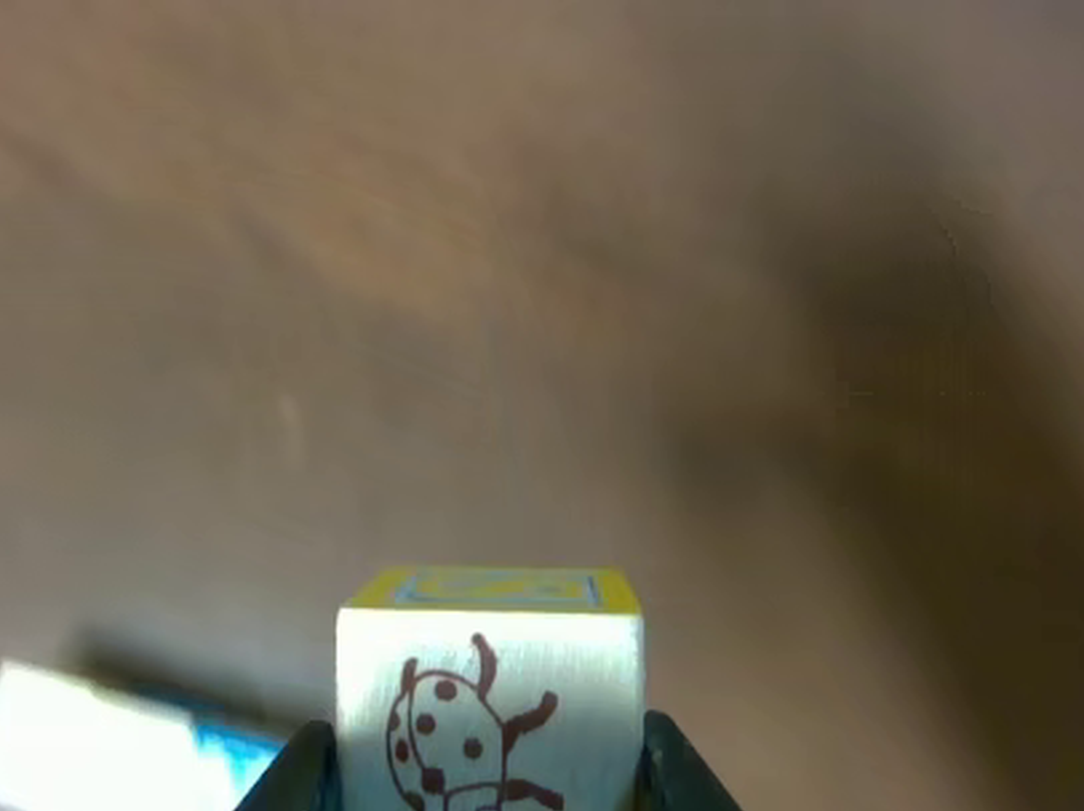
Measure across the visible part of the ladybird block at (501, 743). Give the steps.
Physical size ~ 3.0 cm
Endpoints: (337, 740), (638, 747)
Size in the image = sqrt((638 - 337)**2 + (747 - 740)**2) = 301 px
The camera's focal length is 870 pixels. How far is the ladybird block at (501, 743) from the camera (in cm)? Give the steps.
Depth = focal length * physical size / size in the image = 870 * 3.0 / 301 = 8.7 cm
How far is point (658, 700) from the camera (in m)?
0.292
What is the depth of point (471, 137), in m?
0.330
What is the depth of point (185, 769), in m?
0.284
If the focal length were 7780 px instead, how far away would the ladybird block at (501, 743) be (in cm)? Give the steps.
Depth = focal length * physical size / size in the image = 7780 * 3.0 / 301 = 77.5 cm
